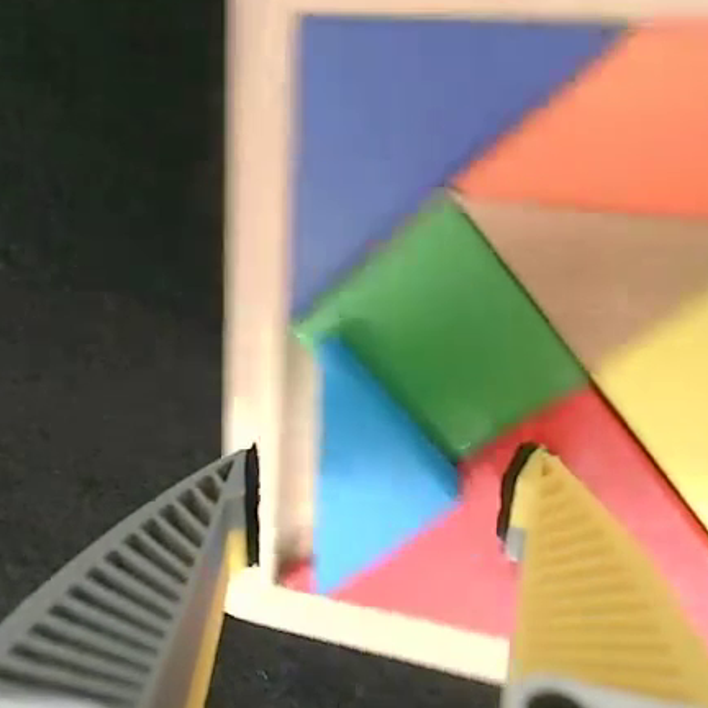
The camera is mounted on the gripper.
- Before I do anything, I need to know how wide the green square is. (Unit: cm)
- 4.0 cm
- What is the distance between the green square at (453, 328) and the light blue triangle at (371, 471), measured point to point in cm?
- 3.1 cm
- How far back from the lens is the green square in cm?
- 13.3 cm
